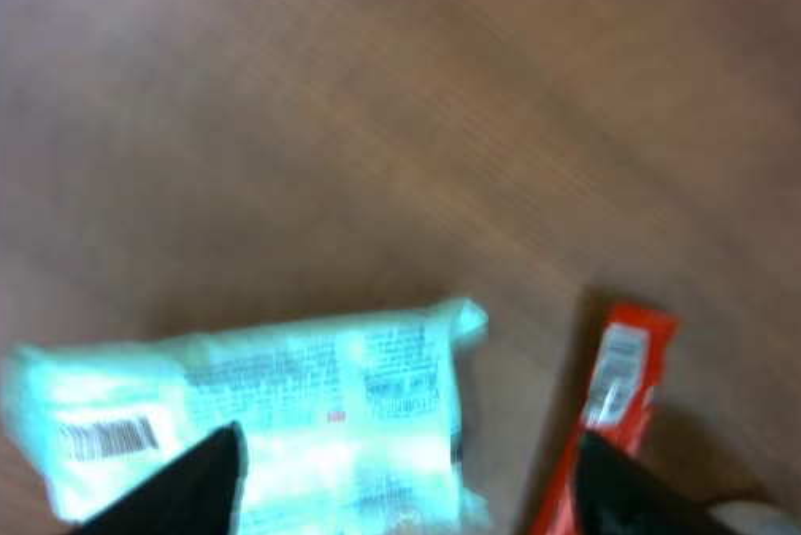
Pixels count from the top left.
**If a tape measure were stretched from the slim red packet at 640,329 to the barcode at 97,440, which way would it unroll in the image, left or right?**
left

**In a horizontally flipped copy of this photo, which side would the slim red packet at 640,329 be on compared with the barcode, right or left?**
left

